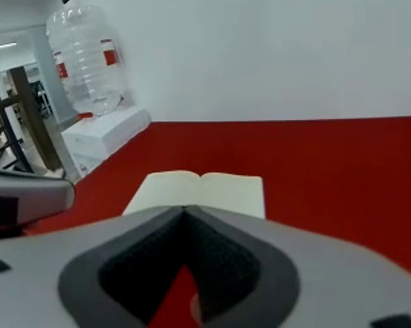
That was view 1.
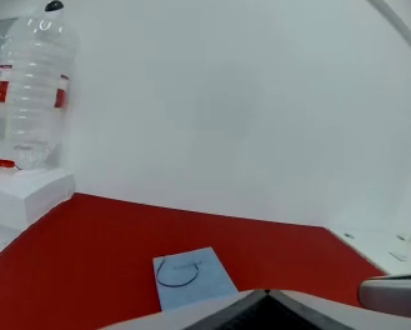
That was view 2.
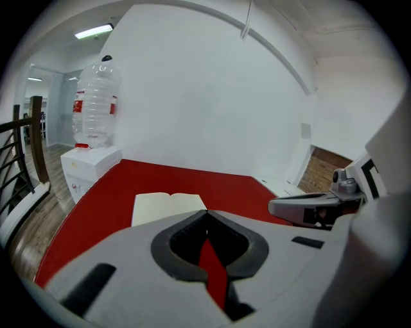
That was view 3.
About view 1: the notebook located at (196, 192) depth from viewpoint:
46 cm.
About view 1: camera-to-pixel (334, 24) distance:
45 cm.
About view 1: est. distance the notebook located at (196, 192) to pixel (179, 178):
7 cm.
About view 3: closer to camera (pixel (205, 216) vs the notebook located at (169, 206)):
Pixel (205, 216).
